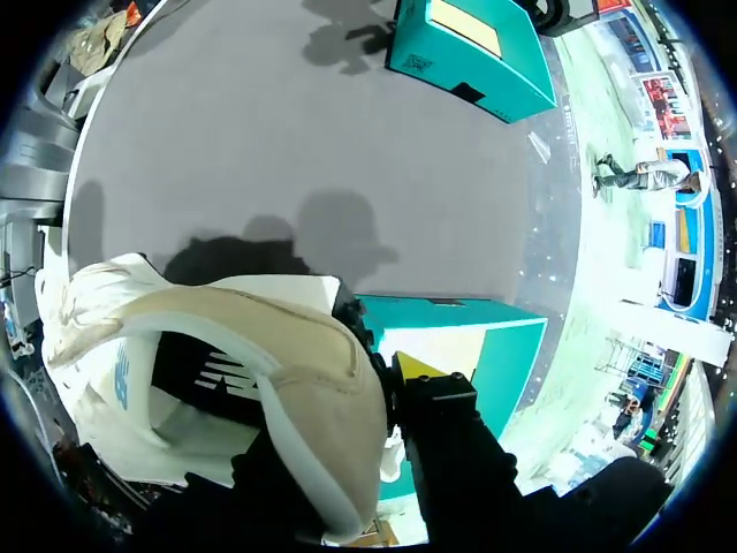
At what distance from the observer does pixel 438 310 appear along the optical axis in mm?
328

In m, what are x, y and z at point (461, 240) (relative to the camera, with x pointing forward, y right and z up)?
(0.412, 0.154, 0.045)

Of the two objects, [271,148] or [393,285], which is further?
[393,285]

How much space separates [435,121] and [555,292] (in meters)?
0.54

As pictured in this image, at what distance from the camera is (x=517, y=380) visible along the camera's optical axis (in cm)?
35.1

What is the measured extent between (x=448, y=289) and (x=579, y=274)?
1.831ft

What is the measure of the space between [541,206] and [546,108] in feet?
0.80

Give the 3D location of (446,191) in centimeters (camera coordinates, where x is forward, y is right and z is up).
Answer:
(39.1, 12.3, 12.6)

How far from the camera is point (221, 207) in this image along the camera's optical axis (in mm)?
291

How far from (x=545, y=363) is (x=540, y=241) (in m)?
0.40

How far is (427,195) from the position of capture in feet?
1.25

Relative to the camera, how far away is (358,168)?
343 mm

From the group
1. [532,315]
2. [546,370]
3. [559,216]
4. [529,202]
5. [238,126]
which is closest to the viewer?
[238,126]

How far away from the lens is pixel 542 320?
1.044 ft

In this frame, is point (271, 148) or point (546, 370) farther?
point (546, 370)

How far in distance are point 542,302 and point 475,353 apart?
0.827 ft

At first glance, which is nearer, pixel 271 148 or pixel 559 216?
pixel 271 148

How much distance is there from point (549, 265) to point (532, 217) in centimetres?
14.7

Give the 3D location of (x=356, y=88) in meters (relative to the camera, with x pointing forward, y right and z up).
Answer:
(0.321, -0.028, 0.288)

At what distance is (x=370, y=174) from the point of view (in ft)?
1.15

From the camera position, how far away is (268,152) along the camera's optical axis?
300 millimetres

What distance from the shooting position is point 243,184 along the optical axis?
0.971ft

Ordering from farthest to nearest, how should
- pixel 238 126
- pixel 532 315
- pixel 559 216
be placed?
pixel 559 216 → pixel 532 315 → pixel 238 126
